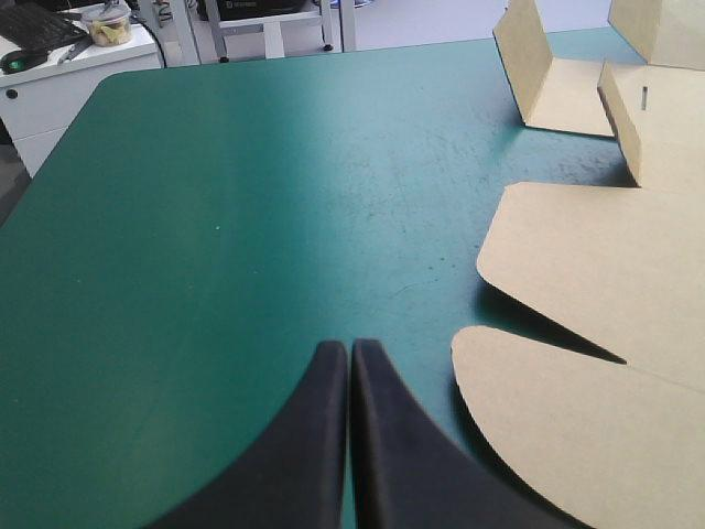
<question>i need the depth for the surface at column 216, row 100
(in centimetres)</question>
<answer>62.5 cm, roughly.</answer>
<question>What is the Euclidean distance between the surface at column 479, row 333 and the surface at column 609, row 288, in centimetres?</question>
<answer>I'd say 10.0 cm.</answer>
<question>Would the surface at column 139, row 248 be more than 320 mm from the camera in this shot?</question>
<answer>yes</answer>
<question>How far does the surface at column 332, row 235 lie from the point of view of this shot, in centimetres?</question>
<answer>About 43.1 cm from the camera.</answer>
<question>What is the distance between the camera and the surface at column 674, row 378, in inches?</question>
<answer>12.4 in from the camera.</answer>
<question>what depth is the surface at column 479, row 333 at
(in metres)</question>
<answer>Estimated at 0.346 m.</answer>
